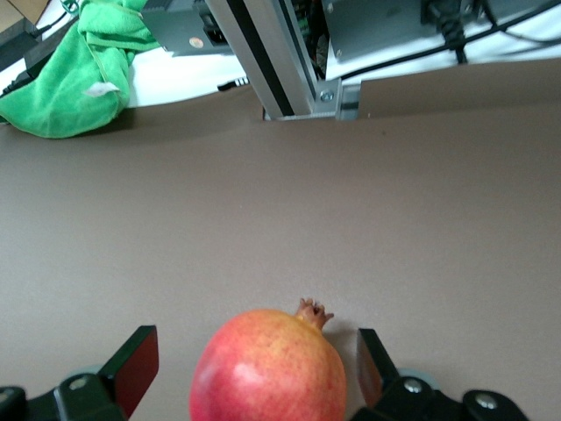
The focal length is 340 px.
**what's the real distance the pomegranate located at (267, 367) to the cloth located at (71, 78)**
Just about 518 mm.

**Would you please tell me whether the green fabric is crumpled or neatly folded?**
Crumpled

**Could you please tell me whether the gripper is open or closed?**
The gripper is open, with its two jaws spread wide apart.

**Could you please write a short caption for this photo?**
A robot gripper is positioned around a ripe fruit on a plain brown surface, with equipment in the background.

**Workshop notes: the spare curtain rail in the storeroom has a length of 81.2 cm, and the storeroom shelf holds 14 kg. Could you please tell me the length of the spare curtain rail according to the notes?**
81.2 cm

